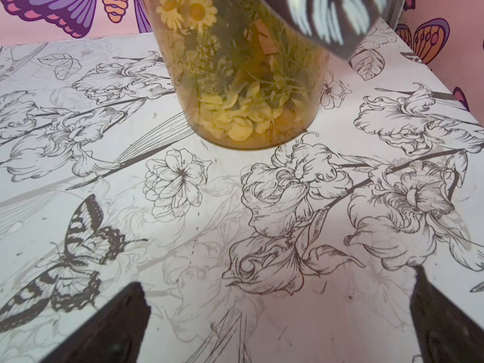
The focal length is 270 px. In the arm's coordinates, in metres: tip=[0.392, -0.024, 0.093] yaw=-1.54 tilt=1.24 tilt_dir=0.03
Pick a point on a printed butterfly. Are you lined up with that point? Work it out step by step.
Printed butterfly: at (66, 287)
Where the gripper would land if it went straight down: (279, 350)
Offset right in the picture ≈ -0.136 m
Offset up in the picture ≈ 0.029 m
Picture right, in the arm's axes = (cos(yaw), sin(yaw)) = (cos(-1.54), sin(-1.54)) = (0.031, -1.000)
Picture up, in the arm's axes = (-sin(yaw), cos(yaw)) = (1.000, 0.031)
Move = offset right × picture right + offset up × picture up = -0.136 × (0.031, -1.000) + 0.029 × (1.000, 0.031) = (0.025, 0.137) m
New position = tip + move = (0.392, -0.024) + (0.025, 0.137) = (0.417, 0.113) m
Distance to move = √(0.025² + 0.137²) = 0.139 m
Lined up (within 0.02 m)? 0.139 ≥ 0.02, so no
